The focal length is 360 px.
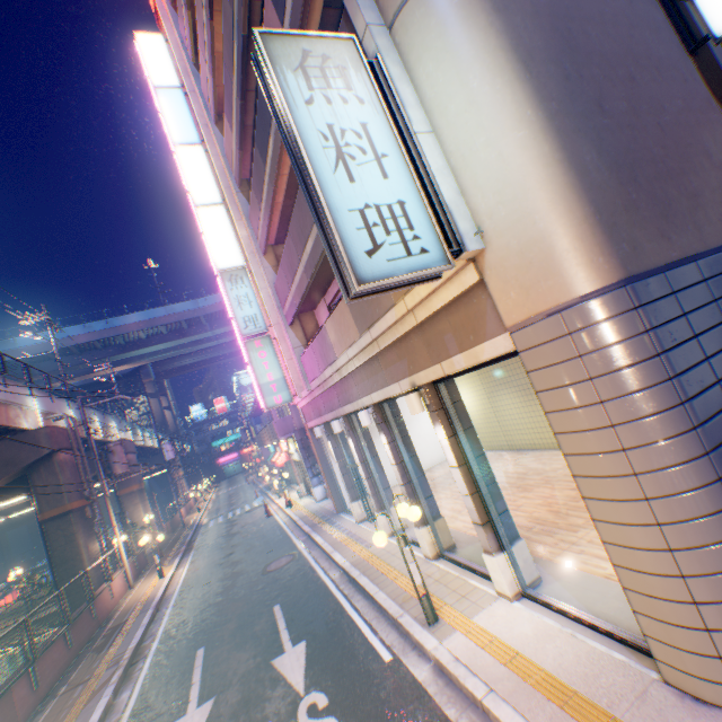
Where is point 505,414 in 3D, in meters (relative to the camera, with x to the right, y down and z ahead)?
(6.42, 2.37, 15.98)

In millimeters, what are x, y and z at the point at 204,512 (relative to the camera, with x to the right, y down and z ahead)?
(-16785, 16300, 38781)

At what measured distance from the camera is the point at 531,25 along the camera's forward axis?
4.68 m

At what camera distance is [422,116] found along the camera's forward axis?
4.89 m

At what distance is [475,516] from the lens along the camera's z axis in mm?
6875

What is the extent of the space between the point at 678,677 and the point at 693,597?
111cm

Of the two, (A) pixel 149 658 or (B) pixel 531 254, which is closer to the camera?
(B) pixel 531 254

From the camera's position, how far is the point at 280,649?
326 inches

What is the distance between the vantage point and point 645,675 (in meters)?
4.39

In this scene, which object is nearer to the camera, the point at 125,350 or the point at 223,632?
the point at 223,632

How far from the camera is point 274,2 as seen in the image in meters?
7.47

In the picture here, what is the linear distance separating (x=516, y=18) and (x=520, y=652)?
878 cm

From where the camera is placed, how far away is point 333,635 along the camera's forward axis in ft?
26.3

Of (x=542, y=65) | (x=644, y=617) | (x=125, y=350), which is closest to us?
(x=644, y=617)

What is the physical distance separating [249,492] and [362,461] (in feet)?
112

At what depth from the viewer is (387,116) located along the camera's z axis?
459cm

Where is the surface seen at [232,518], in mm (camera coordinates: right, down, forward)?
(-10098, 12411, 28469)

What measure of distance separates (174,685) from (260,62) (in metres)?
12.4

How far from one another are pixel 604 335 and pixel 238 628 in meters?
11.5

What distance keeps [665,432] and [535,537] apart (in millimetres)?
5792

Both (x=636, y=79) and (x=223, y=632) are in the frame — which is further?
(x=223, y=632)

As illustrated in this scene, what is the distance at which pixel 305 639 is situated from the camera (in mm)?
8312

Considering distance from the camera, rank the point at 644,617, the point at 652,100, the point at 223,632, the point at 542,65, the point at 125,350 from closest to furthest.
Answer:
the point at 644,617 < the point at 542,65 < the point at 652,100 < the point at 223,632 < the point at 125,350
